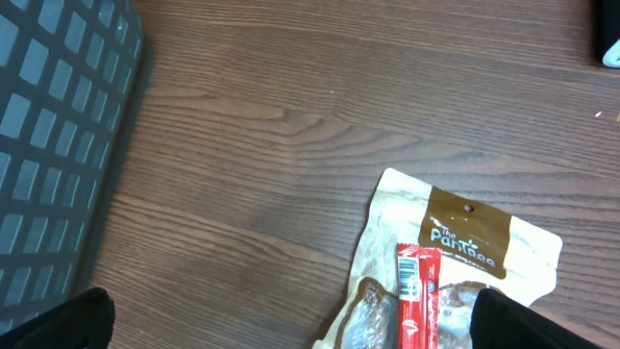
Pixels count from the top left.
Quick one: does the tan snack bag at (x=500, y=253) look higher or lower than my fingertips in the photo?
Higher.
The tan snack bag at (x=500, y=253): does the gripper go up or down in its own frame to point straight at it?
Down.
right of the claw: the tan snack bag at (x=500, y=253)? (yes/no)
Yes.
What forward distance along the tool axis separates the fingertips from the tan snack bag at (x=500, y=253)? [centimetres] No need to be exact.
15 centimetres.
